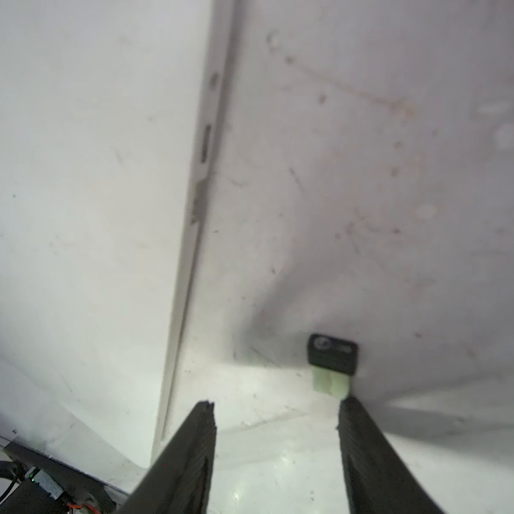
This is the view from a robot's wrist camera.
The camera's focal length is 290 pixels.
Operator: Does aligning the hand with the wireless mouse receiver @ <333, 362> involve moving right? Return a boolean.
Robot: True
